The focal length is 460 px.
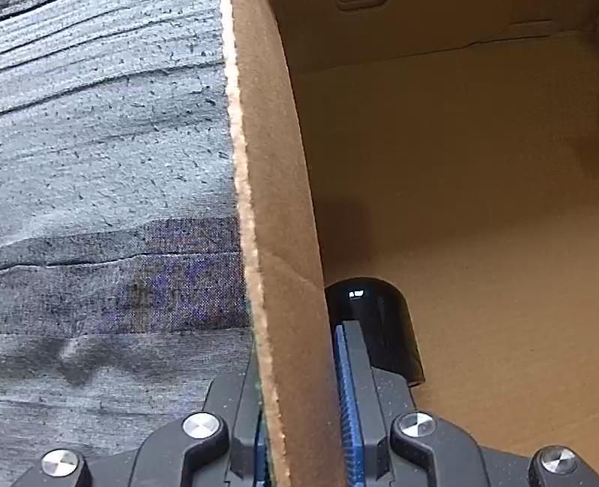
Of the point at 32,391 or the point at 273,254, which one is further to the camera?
the point at 32,391

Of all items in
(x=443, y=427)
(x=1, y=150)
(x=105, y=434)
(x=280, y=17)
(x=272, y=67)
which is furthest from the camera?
(x=1, y=150)

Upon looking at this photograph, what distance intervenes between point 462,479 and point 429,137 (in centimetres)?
17.4

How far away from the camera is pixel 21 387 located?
0.185m

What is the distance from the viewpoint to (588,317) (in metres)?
0.168

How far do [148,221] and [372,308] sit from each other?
0.381 ft

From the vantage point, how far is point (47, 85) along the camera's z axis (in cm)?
26.9

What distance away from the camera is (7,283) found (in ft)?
0.685

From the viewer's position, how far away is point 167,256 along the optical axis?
0.203 metres

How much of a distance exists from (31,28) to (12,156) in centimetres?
14.2

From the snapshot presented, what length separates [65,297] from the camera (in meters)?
0.202

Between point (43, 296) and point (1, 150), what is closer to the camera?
point (43, 296)

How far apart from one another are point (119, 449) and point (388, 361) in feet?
0.385

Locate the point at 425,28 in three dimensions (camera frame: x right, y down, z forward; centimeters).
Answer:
(6.6, -11.1, 21.7)

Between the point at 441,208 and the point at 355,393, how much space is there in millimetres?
124

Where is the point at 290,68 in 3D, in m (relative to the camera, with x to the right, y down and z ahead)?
(-0.005, -0.092, 0.231)

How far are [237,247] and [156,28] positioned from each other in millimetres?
174

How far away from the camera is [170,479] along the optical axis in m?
0.067

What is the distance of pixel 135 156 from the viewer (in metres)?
0.231

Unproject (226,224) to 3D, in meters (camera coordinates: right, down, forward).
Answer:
(-0.033, -0.008, 0.206)

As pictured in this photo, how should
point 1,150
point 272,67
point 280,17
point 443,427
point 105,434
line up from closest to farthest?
1. point 443,427
2. point 272,67
3. point 105,434
4. point 280,17
5. point 1,150

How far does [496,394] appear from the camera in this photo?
0.537 ft

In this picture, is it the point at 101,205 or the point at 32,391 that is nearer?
the point at 32,391
